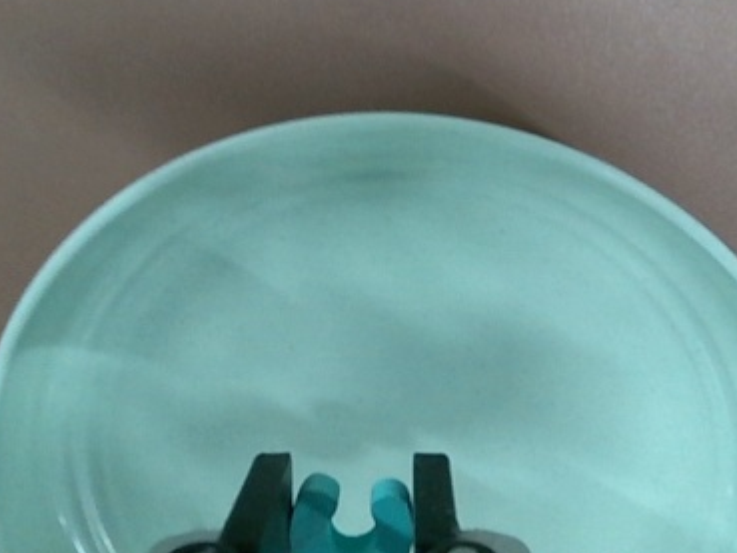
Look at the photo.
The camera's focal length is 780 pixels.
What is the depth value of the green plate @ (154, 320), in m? Roughly 0.190 metres.
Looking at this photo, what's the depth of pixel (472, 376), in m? Its depth is about 0.190 metres.
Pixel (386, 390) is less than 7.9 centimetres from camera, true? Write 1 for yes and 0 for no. 0
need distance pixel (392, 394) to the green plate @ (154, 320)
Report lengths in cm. Roughly 6.0 centimetres.
